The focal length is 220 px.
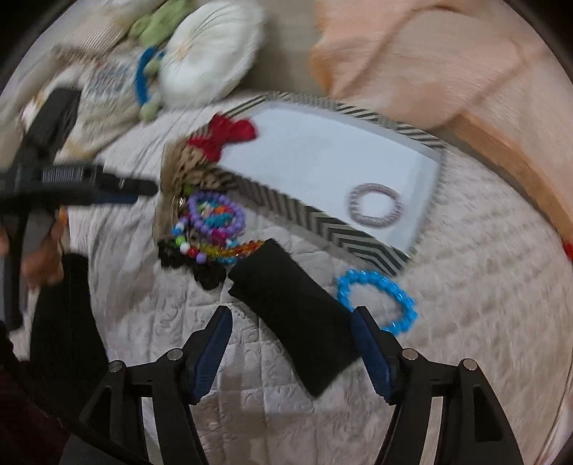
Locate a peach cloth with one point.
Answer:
(447, 60)

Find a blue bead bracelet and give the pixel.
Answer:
(376, 300)

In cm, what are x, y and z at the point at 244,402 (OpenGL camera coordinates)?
(-3.0, -10.3, -12.5)

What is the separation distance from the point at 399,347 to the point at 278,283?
0.273ft

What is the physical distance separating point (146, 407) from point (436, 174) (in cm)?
40.3

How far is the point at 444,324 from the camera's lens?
143 millimetres

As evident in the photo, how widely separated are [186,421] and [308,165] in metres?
0.264

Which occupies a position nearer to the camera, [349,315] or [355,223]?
[349,315]

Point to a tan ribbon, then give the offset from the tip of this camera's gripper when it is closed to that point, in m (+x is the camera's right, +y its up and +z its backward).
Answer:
(176, 161), offset (-0.112, 0.129, -0.056)

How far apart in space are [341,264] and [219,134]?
259mm

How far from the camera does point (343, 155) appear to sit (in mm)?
258

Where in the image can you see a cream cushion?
(211,49)

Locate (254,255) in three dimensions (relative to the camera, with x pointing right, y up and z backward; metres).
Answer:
(-0.024, -0.001, -0.158)

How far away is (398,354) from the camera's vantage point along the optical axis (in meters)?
0.074

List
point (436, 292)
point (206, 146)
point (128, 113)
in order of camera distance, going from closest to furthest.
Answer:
point (436, 292), point (206, 146), point (128, 113)

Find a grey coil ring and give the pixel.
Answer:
(374, 204)

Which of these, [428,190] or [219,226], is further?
[428,190]

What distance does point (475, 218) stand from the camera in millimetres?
195

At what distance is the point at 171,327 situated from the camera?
159 millimetres

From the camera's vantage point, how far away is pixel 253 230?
0.686ft

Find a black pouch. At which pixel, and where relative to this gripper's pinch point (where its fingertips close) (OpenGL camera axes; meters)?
(294, 322), offset (0.002, -0.003, 0.005)

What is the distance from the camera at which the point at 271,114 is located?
13.72 inches

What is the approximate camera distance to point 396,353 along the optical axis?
0.075m
